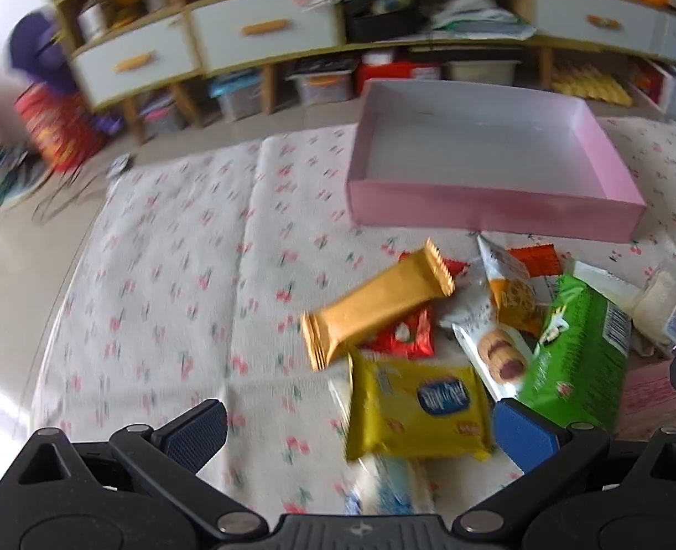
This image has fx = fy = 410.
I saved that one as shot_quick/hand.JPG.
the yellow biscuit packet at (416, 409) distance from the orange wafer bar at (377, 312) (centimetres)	7.1
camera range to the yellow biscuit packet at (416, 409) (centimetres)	19.9
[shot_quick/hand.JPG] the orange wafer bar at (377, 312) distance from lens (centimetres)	25.1
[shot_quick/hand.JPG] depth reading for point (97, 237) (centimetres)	38.9
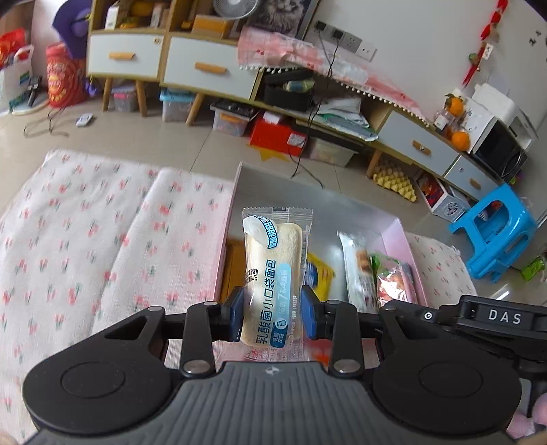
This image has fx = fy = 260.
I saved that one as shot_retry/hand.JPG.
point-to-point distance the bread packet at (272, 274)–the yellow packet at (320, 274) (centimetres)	12.4
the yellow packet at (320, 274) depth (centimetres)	25.9
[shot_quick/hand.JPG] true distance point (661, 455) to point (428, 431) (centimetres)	13.7
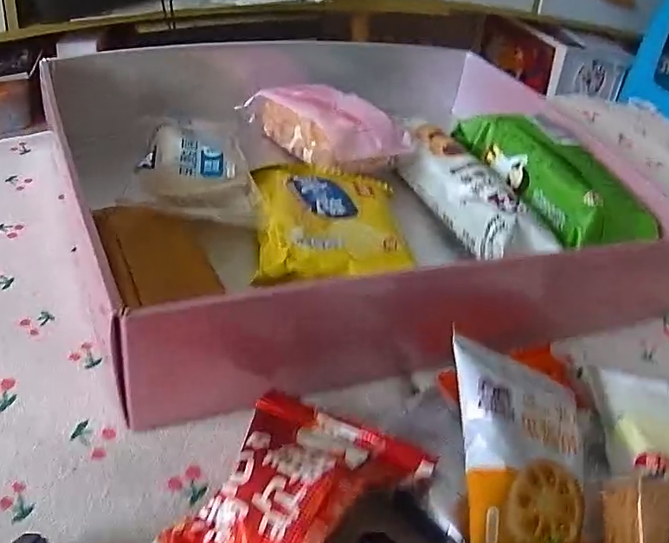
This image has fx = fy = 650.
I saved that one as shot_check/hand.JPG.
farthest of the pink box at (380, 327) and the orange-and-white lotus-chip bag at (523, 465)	pink box
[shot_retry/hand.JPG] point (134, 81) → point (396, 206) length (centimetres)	132.5
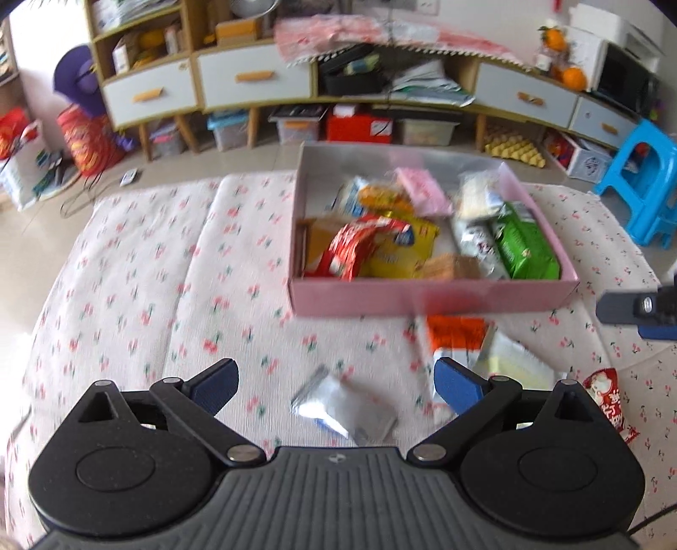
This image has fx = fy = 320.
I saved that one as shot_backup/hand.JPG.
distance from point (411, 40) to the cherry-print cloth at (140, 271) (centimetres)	96.6
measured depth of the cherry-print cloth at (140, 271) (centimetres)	26.8
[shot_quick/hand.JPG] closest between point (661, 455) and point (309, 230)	point (661, 455)
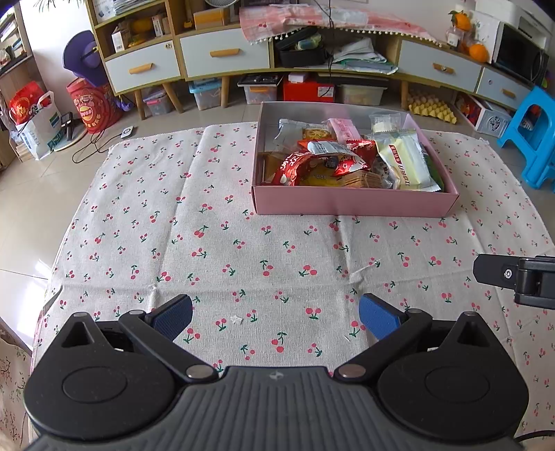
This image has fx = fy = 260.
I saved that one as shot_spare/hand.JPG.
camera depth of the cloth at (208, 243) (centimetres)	27.4
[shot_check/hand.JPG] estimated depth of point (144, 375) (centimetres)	15.7
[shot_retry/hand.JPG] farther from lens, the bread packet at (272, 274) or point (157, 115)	point (157, 115)
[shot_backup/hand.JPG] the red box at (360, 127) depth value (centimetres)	96.5
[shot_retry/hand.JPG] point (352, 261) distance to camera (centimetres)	28.8
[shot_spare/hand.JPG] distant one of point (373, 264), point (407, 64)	point (407, 64)
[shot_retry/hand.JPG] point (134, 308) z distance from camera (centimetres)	19.6
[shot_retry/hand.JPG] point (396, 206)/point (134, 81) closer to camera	point (134, 81)
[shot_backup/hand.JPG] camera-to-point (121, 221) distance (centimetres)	31.4
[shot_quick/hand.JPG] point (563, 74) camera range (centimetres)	109.1
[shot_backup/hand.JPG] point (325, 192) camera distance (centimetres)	33.0
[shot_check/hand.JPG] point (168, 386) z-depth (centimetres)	16.4
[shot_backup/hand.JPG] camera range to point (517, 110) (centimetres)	87.0
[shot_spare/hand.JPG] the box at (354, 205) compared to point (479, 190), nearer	box at (354, 205)
